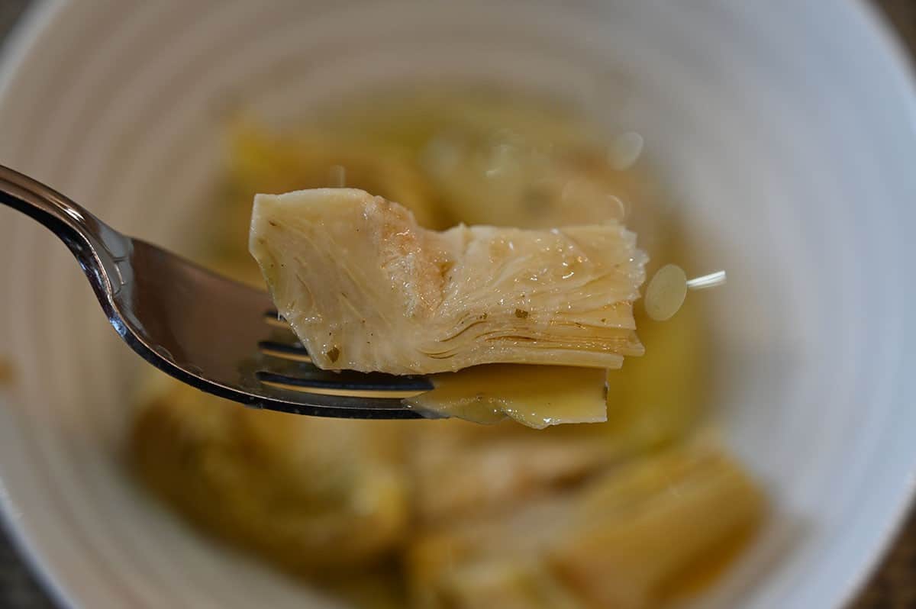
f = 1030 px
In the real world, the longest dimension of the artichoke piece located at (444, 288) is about 48 millimetres.
